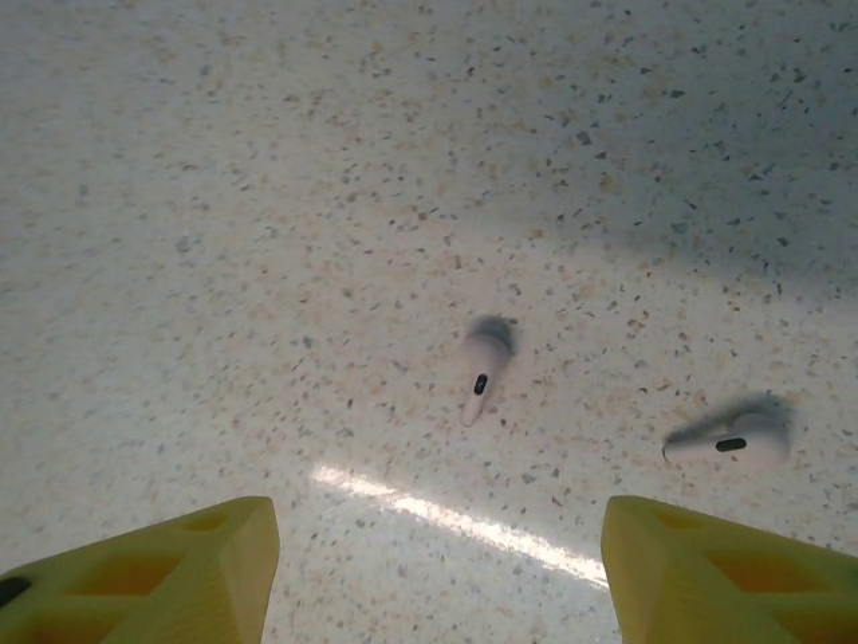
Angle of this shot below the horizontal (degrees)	69°
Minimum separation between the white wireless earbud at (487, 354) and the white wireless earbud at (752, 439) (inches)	2 inches
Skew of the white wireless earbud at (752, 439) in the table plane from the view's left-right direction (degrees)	15°
